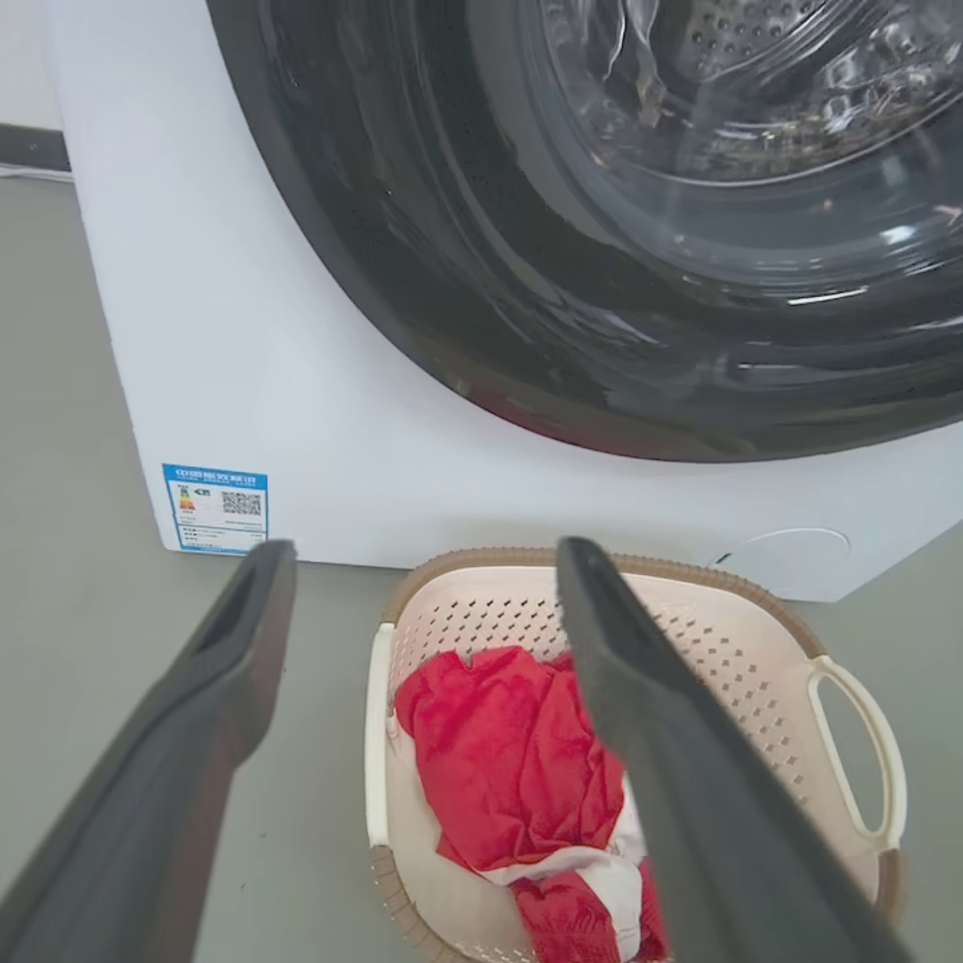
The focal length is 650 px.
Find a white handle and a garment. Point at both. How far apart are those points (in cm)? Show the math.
White handle: at (388, 630), depth ≈ 37.7 cm
Garment: at (524, 784), depth ≈ 43.7 cm
Difference across the image ≈ 14.8 cm
Depth difference = 43.7 − 37.7 = 6.0 cm
Straight-line distance = √(difference across the image² + depth difference²) = √(14.8² + 6.0²) = 16.0 cm
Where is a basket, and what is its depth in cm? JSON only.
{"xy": [476, 599], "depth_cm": 45.3}
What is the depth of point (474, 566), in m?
0.423
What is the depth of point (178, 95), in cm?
24.7
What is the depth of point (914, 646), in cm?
61.6
